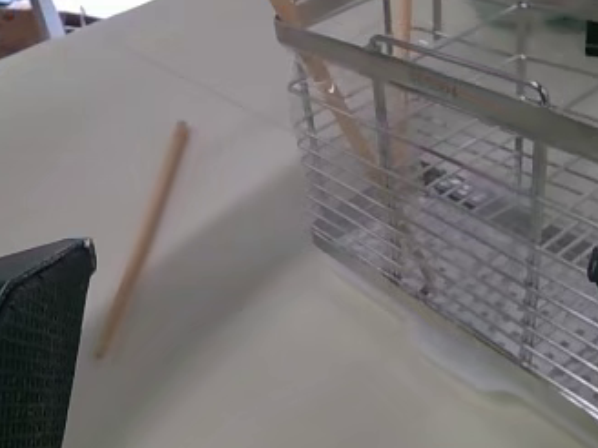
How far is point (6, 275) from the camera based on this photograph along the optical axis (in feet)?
0.252

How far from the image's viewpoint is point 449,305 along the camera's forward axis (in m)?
0.341

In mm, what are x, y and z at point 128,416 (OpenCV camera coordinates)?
(-78, 88, 323)

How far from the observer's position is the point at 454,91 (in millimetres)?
231

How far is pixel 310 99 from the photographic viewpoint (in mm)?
330

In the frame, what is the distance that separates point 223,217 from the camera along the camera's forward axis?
436 millimetres

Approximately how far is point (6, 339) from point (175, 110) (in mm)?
505

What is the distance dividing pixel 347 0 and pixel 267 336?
0.163 m

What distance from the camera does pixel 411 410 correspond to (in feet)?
1.009

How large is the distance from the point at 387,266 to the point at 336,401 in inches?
3.22

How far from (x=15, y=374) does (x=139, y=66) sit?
606 mm

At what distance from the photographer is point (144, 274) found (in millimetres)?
403

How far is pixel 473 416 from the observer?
0.301m

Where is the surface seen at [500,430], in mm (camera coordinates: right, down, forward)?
(80, 82, 294)

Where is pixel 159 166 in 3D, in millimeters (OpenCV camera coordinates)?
(-97, -40, 494)

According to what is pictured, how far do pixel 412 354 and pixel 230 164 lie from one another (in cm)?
20.6

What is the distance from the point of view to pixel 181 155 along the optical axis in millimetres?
502

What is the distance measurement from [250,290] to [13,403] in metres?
0.311

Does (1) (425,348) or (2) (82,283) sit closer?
(2) (82,283)

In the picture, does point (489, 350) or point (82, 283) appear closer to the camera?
point (82, 283)
